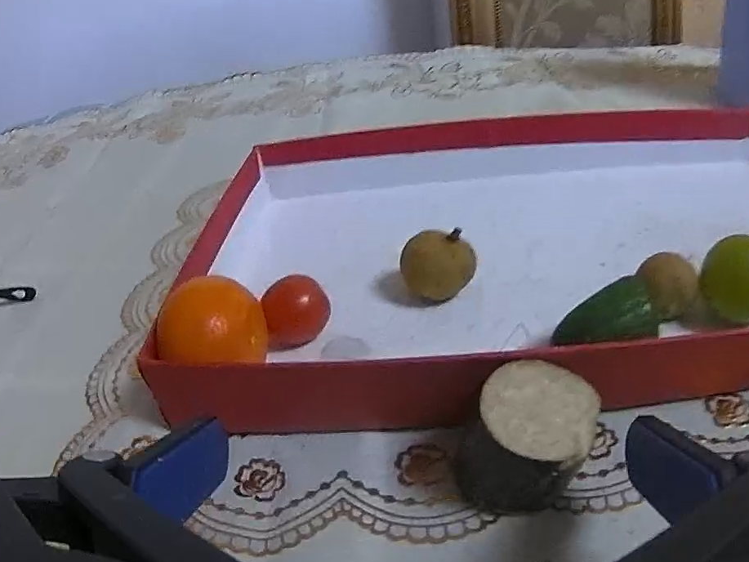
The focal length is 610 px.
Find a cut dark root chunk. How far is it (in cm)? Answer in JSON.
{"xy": [529, 447], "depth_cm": 14.6}
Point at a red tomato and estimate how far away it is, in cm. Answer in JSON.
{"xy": [296, 309], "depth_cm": 21.9}
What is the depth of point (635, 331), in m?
0.187
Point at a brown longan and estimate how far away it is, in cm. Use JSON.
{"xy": [438, 267], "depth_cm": 23.2}
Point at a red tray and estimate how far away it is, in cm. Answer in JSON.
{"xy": [364, 390], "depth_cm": 17.7}
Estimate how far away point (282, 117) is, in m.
0.478
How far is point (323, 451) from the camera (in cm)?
18.5
